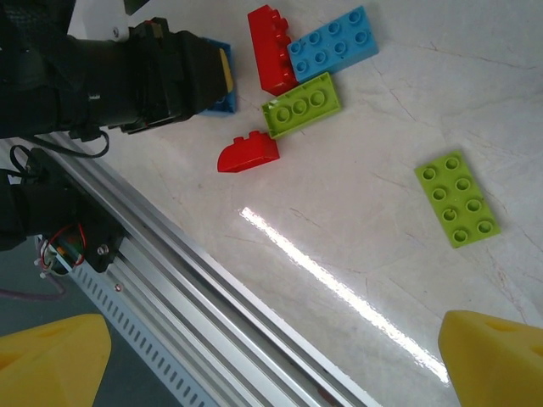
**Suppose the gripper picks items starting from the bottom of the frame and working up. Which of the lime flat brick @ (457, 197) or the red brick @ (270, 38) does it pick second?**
The red brick.

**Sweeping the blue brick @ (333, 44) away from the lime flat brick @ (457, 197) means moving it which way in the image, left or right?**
Left.

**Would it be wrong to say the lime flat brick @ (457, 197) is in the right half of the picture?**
No.

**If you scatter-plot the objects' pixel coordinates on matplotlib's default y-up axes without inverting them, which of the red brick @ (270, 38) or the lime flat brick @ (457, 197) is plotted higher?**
The lime flat brick.

